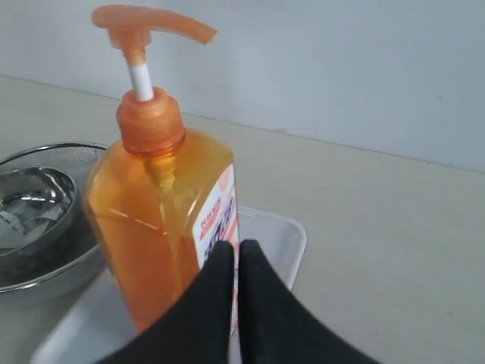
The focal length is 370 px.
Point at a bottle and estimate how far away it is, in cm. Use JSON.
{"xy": [161, 197], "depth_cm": 22.4}
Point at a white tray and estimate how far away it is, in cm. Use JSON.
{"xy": [96, 326], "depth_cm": 37.0}
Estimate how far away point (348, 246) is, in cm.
43.4
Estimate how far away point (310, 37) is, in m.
0.495
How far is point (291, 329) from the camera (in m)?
0.070
